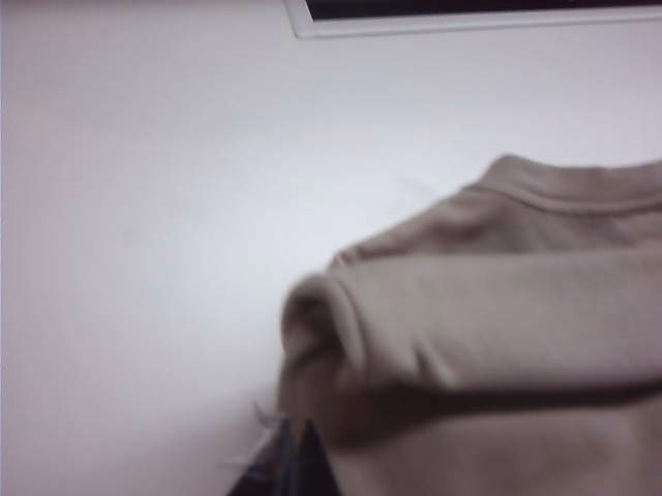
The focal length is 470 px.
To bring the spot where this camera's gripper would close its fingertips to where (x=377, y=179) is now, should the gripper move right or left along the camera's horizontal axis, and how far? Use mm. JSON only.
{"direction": "right", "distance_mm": 30}

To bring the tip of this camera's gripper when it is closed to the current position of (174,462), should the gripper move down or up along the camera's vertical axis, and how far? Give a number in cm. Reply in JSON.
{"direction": "down", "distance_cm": 4.8}

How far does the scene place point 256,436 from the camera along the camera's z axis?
0.20 meters

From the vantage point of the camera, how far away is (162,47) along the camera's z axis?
10.43 inches

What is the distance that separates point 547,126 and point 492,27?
8.3cm

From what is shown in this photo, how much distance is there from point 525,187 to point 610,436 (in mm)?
134

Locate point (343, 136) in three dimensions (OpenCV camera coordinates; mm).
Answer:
(2, -63, 261)

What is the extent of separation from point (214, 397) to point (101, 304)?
0.06 metres

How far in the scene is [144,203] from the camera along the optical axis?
0.23 m

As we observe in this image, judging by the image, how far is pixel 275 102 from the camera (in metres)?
0.26

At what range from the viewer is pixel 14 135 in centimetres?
22.8

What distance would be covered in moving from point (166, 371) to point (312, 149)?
133mm

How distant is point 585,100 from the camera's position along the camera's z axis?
31.1 centimetres

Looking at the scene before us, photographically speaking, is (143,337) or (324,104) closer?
(143,337)

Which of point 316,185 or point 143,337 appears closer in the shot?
point 143,337

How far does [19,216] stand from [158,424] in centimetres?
11.4

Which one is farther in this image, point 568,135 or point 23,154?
point 568,135

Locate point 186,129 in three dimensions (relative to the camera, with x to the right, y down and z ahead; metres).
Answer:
(-0.080, -0.063, 0.248)

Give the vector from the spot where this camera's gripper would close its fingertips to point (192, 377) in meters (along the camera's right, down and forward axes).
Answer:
(-0.054, 0.017, 0.108)

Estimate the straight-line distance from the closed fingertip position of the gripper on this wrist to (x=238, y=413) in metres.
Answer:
0.12

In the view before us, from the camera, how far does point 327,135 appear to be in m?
0.26

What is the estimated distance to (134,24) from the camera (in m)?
0.27

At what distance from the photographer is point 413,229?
0.799ft

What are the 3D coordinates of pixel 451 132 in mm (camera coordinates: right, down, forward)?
(66, -69, 277)

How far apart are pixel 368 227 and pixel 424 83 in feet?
0.35
